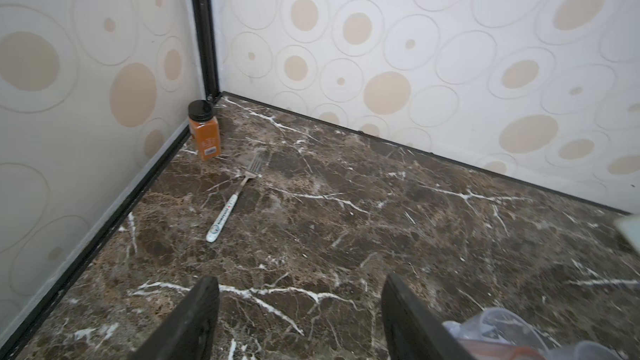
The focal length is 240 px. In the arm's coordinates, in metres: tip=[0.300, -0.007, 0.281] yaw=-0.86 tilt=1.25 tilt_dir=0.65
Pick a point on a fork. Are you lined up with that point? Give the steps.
Fork: pixel (253, 170)
Going straight down, the gripper lands: below the picture
Error right in the picture ~ -0.038 m
Error up in the picture ~ 0.282 m
Picture right, in the arm's axes = (cos(yaw), sin(yaw)) = (cos(-0.86), sin(-0.86)) = (0.652, -0.758)
Picture up, in the arm's axes = (-sin(yaw), cos(yaw)) = (0.758, 0.652)
Move = error right * picture right + error up * picture up = -0.038 * (0.652, -0.758) + 0.282 * (0.758, 0.652) = (0.189, 0.213) m
Goal = tip + move = (0.300, -0.007) + (0.189, 0.213) = (0.489, 0.206) m
Distance to move = sqrt(0.189**2 + 0.213**2) = 0.285 m
Lined up (within 0.02 m)? 0.285 >= 0.02, so no
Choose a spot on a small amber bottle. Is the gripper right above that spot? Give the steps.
Small amber bottle: pixel (203, 124)
Going straight down, the gripper lands: below the picture
Error right in the picture ~ -0.129 m
Error up in the picture ~ 0.297 m
Picture right, in the arm's axes = (cos(yaw), sin(yaw)) = (cos(-0.86), sin(-0.86)) = (0.652, -0.758)
Picture up, in the arm's axes = (-sin(yaw), cos(yaw)) = (0.758, 0.652)
Move = error right * picture right + error up * picture up = -0.129 * (0.652, -0.758) + 0.297 * (0.758, 0.652) = (0.141, 0.291) m
Goal = tip + move = (0.300, -0.007) + (0.141, 0.291) = (0.441, 0.284) m
Distance to move = sqrt(0.141**2 + 0.291**2) = 0.323 m
Lined up (within 0.02 m)? 0.323 >= 0.02, so no
